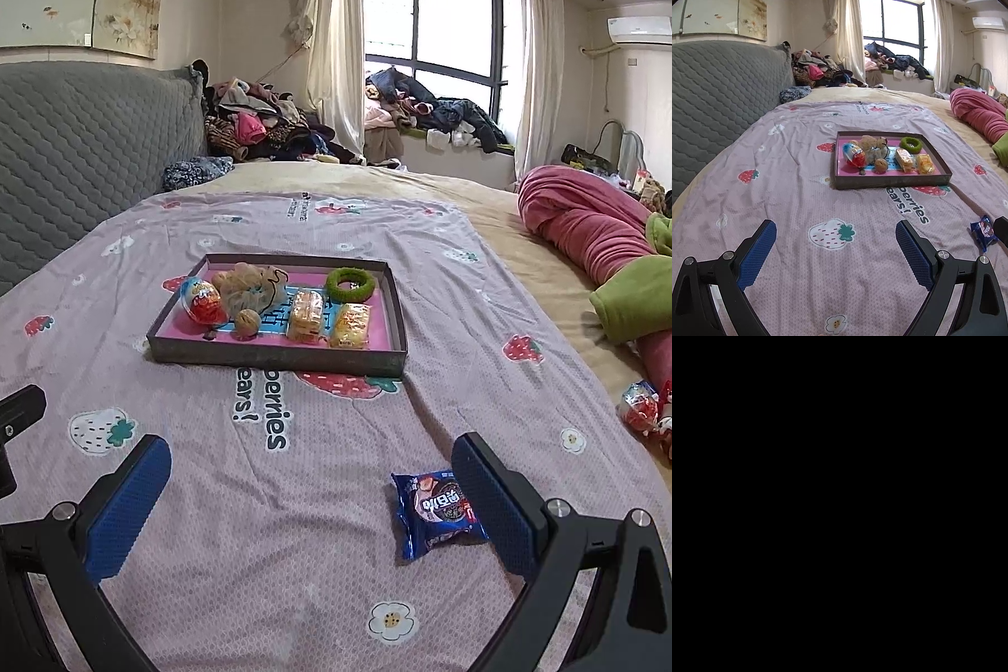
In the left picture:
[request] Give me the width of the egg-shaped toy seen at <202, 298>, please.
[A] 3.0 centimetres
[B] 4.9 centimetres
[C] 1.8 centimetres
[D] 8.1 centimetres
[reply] B
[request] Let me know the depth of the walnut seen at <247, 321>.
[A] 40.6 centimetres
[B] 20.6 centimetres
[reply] A
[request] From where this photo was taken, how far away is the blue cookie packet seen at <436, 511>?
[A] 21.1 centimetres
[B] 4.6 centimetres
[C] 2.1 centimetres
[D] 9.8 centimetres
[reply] A
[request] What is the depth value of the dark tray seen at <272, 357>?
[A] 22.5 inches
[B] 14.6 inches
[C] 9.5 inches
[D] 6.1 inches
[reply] B
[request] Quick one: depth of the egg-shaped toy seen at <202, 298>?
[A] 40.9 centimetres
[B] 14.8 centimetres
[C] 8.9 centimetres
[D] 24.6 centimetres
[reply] A
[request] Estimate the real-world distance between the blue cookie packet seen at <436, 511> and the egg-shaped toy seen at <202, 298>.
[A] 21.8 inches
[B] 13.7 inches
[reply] B
